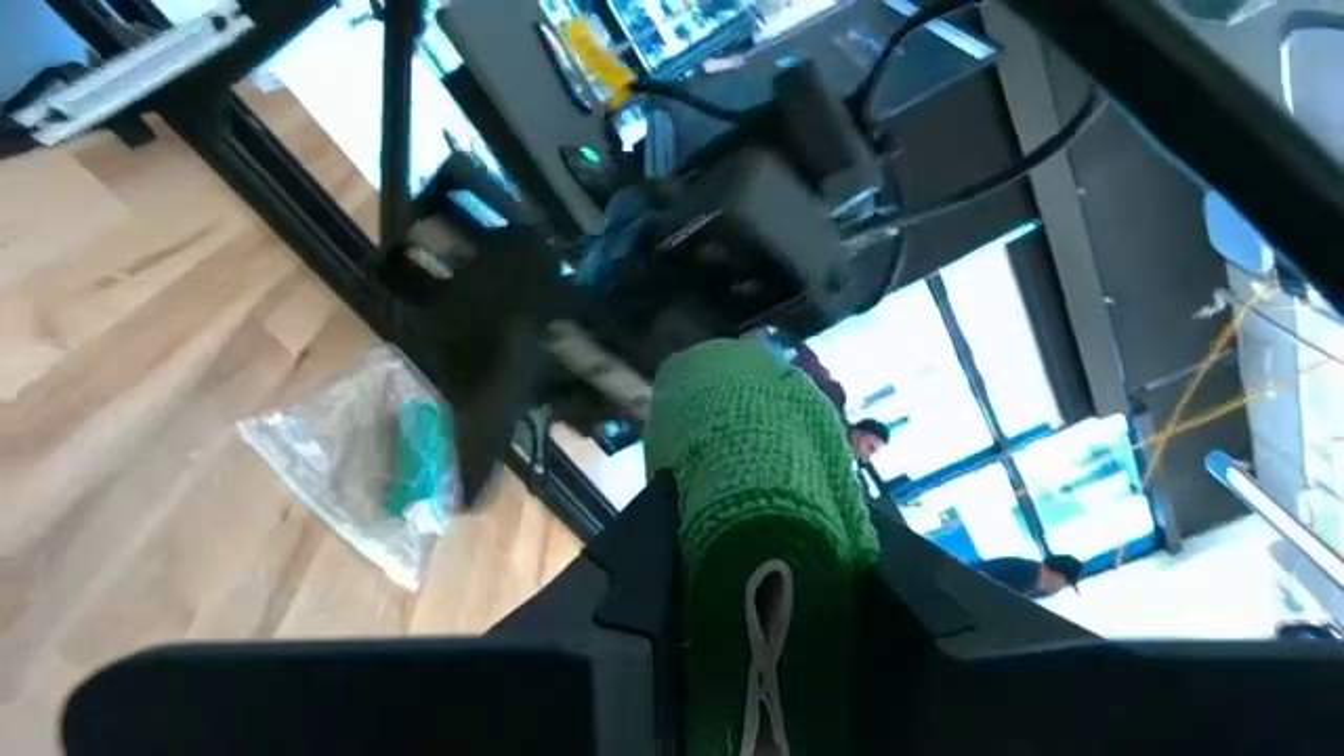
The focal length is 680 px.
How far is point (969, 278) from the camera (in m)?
3.449
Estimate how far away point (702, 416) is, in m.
0.099
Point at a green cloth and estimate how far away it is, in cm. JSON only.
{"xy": [744, 433], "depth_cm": 9.1}
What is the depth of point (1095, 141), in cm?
320.6
